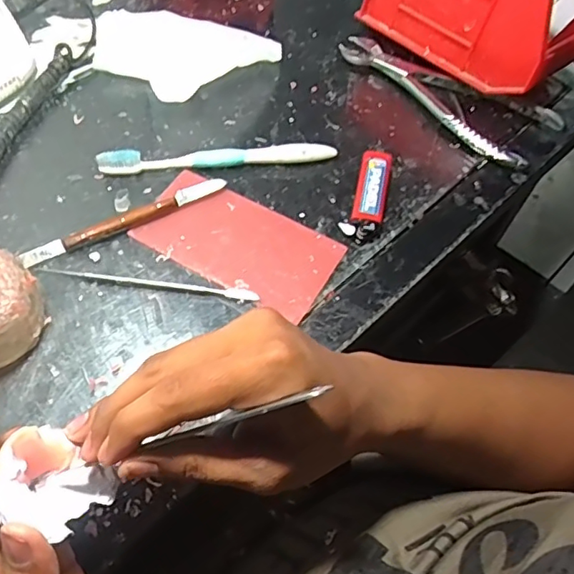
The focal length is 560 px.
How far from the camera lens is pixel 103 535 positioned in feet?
0.998

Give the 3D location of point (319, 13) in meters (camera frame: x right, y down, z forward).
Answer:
(0.029, -0.262, 0.556)

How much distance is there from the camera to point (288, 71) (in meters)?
0.510

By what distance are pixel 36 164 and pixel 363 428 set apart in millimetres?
333

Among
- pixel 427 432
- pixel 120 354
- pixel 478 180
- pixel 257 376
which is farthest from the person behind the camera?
pixel 478 180

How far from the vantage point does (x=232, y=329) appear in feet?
0.847

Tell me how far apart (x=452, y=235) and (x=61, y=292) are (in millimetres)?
288

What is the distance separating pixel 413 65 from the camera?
0.509m

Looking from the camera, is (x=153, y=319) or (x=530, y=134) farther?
(x=530, y=134)

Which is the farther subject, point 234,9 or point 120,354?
point 234,9

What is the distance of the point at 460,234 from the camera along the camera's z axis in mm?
432

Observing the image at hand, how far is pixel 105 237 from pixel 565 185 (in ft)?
1.768

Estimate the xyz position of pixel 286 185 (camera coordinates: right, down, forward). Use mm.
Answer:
(-2, -79, 443)

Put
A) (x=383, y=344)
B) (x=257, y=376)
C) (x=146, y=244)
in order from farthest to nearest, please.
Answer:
(x=383, y=344), (x=146, y=244), (x=257, y=376)

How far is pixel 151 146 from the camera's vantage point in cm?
45.9

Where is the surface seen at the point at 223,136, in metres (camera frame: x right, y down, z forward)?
(-0.054, -0.124, 0.467)

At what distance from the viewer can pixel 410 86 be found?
496 millimetres

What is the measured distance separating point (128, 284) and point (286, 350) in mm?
184

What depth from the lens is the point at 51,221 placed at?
413mm

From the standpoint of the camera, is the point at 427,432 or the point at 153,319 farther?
the point at 153,319

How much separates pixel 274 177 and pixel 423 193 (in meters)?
0.115

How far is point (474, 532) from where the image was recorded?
12.29 inches

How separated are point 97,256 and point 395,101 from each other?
28.5cm
